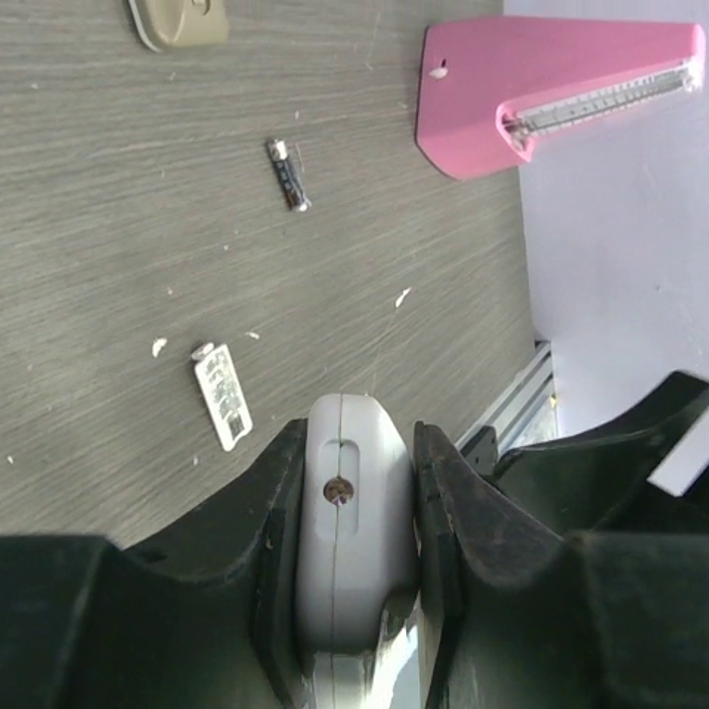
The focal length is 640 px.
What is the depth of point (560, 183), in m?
0.706
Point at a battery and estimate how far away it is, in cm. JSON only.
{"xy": [285, 169], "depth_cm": 37.0}
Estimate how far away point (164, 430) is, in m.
0.310
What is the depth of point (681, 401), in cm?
28.2
